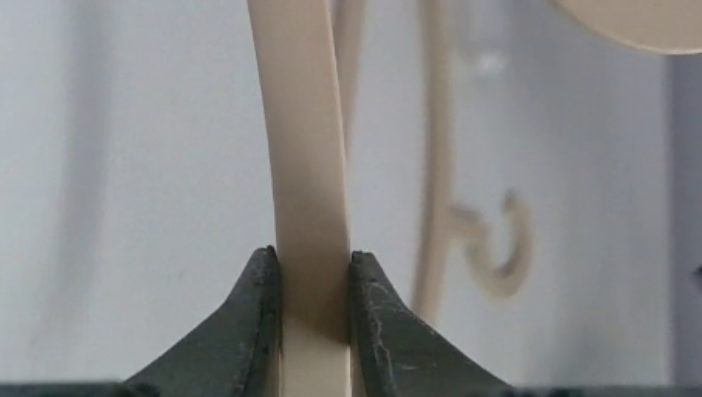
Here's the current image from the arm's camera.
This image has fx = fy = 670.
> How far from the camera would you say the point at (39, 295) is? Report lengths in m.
0.251 m.
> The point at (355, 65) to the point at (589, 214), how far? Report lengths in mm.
321 mm.
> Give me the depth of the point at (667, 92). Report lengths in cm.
78.6 cm.
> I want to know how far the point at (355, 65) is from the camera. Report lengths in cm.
38.8 cm.
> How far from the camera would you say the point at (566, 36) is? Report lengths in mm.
595 mm.
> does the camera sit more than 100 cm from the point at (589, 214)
Nope.
